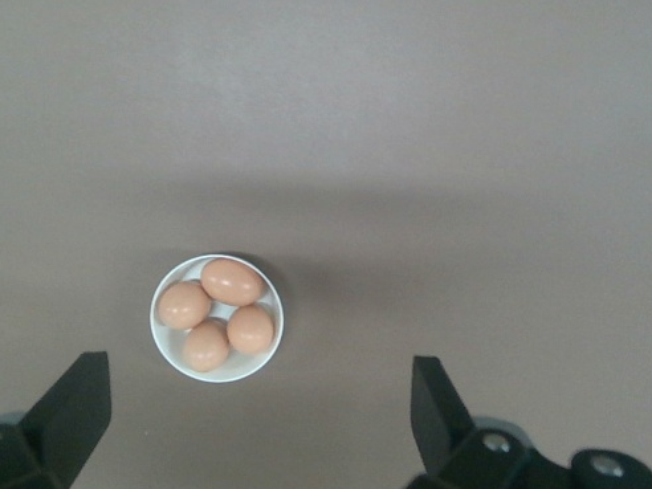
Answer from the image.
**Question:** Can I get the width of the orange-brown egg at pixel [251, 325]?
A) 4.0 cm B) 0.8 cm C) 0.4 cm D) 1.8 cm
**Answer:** A)

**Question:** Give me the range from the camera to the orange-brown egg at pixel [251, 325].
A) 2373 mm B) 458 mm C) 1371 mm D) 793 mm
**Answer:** B)

